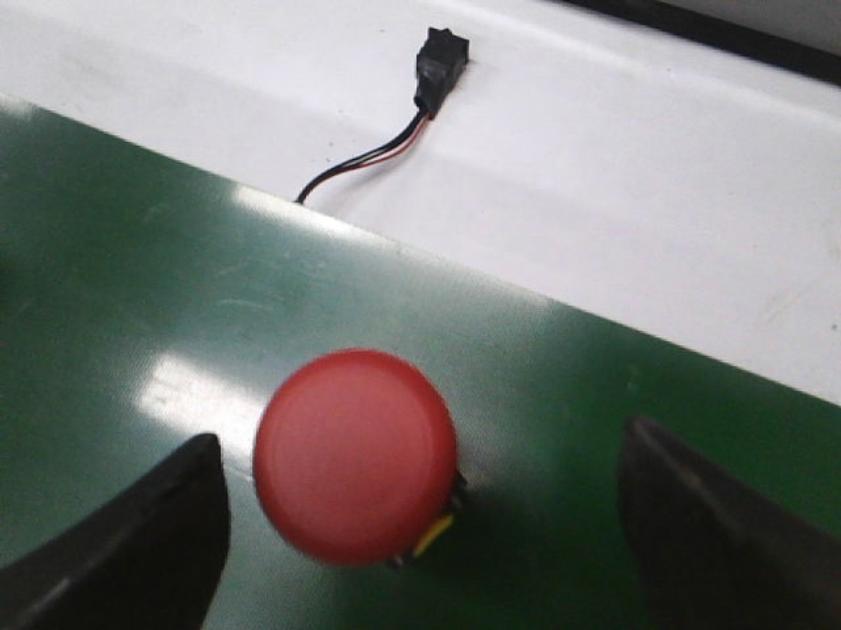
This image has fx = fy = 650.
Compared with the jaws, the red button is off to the left.
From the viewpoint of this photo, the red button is 0.105 meters away.
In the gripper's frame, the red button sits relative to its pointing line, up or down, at 0.011 meters up.
